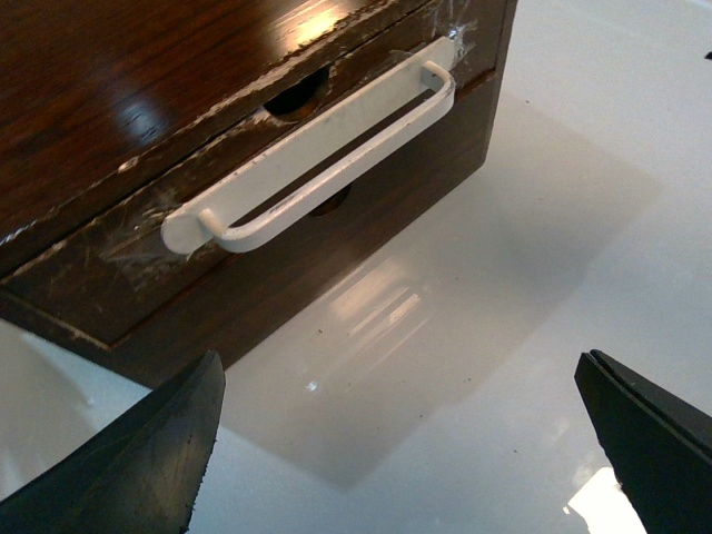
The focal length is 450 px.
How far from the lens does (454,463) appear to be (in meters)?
0.309

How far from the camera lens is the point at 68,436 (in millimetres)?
348

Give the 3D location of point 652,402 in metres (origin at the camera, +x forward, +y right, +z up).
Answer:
(0.080, 0.054, -0.024)

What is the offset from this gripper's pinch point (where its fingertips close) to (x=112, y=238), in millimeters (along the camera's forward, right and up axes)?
(96, -118, 37)

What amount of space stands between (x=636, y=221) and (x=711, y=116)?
163 millimetres

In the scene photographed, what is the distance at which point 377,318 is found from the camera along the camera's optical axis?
371mm

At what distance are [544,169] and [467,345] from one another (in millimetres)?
202

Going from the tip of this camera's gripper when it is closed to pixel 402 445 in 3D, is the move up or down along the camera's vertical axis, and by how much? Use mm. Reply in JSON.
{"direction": "down", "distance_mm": 103}

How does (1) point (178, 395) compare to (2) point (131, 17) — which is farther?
(2) point (131, 17)

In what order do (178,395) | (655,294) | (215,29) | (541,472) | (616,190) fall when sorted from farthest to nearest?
(616,190)
(655,294)
(541,472)
(215,29)
(178,395)

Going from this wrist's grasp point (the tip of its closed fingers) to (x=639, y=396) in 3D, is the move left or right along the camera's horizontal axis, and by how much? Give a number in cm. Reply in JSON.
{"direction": "right", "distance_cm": 4.4}

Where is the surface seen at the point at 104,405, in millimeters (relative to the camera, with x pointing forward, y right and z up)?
(357, -204, -107)

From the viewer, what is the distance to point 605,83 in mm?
481

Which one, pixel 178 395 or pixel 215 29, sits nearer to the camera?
pixel 178 395

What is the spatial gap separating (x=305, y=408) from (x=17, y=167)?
238mm

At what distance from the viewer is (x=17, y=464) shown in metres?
0.341

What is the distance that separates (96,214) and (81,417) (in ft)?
0.805

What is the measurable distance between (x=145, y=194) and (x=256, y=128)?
0.201 feet

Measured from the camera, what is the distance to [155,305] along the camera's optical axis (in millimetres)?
244

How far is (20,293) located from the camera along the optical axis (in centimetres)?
18.5

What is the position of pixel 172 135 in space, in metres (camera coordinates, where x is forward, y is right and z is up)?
(0.190, -0.079, 0.059)

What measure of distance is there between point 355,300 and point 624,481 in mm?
299

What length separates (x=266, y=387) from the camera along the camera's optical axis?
13.82 inches

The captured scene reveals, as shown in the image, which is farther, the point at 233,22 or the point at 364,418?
the point at 364,418

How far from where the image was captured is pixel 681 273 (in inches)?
14.22

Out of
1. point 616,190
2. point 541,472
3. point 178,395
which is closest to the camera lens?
point 178,395

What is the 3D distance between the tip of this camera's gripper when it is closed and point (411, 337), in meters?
0.263
